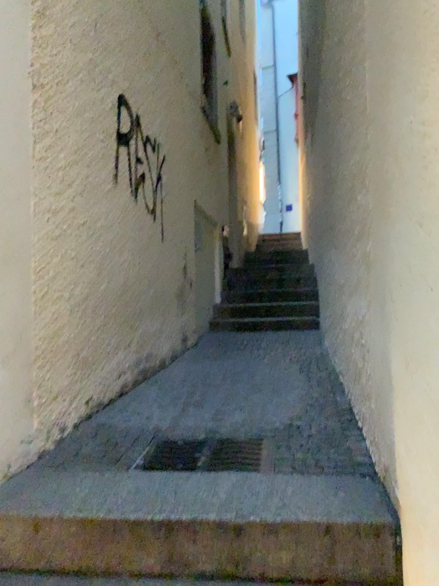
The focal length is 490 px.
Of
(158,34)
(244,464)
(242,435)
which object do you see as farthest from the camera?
(158,34)

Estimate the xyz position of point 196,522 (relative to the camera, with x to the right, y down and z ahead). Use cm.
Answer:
(-6, 68, 141)

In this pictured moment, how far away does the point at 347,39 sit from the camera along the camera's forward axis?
2.17m

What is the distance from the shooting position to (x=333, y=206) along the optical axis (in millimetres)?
3346

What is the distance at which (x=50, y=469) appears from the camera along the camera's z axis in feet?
6.03

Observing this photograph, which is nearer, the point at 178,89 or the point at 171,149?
the point at 171,149

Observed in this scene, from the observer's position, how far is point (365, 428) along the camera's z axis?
6.33ft

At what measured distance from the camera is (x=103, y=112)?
8.87 ft

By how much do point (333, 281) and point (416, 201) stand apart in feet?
8.28

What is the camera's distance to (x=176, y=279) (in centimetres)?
441

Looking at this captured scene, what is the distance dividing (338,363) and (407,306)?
221 cm

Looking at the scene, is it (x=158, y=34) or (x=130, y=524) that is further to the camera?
(x=158, y=34)

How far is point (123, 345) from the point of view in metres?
3.00

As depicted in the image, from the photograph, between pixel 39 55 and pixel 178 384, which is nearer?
pixel 39 55

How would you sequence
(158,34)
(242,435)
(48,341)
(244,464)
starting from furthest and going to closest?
(158,34) → (242,435) → (48,341) → (244,464)

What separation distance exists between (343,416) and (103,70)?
88.3 inches

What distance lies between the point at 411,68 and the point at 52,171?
159cm

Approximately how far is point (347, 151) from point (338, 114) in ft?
1.63

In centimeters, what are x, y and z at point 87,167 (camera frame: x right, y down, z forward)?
(-68, -61, 249)

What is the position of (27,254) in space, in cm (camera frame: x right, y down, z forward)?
(-74, -13, 188)

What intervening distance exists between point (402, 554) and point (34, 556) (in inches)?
39.6

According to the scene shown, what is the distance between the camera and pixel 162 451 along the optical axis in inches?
80.4

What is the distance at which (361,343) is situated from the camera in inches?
75.0
